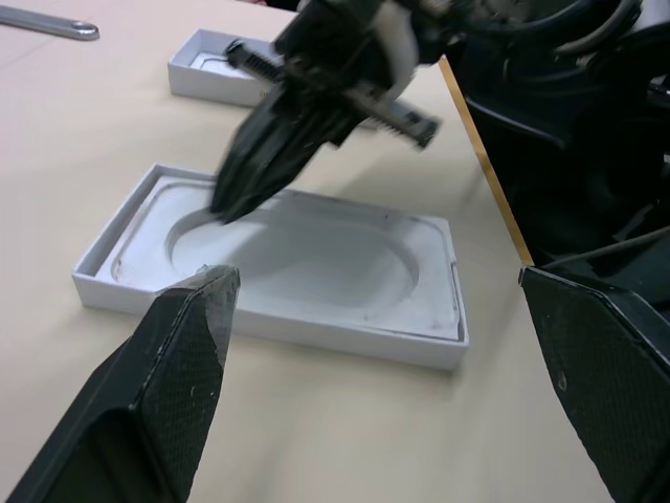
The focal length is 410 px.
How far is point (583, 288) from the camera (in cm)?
7.7
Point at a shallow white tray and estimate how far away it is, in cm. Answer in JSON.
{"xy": [348, 277], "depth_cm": 22.2}
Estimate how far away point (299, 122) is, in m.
0.19
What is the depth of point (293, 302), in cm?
20.1
